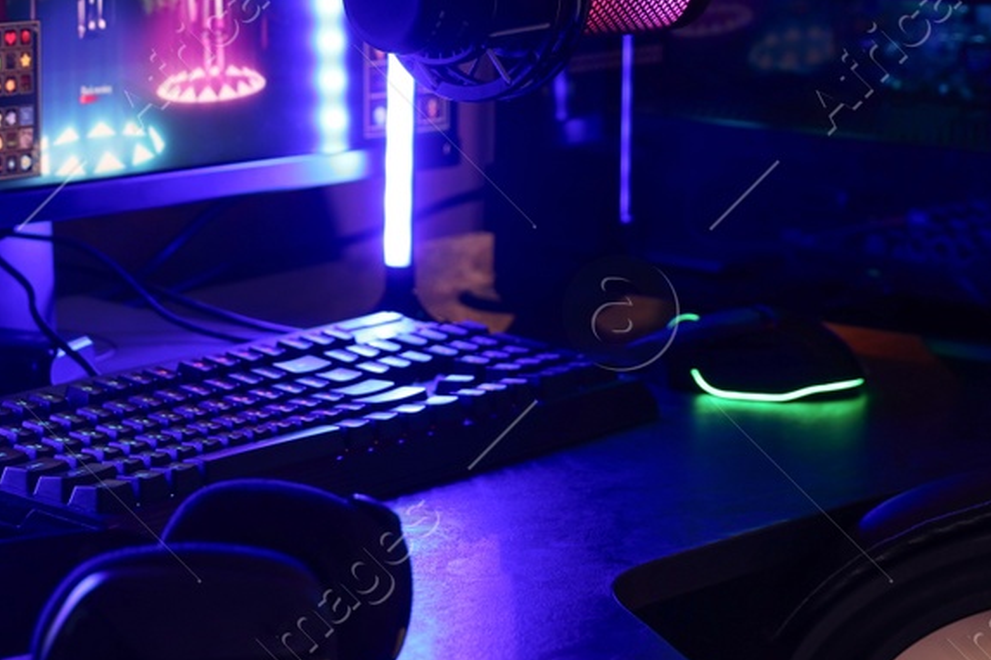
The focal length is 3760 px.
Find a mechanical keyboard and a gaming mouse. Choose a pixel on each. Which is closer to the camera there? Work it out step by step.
Mechanical keyboard: at (248, 420), depth ≈ 172.2 cm
Gaming mouse: at (760, 358), depth ≈ 192.0 cm
Comparison: 172.2 < 192.0
Closer to the camera: mechanical keyboard
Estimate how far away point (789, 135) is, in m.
2.04
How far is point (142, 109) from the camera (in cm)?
194.0
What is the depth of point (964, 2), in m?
1.98
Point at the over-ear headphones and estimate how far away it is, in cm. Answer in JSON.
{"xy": [146, 626], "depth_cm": 136.2}
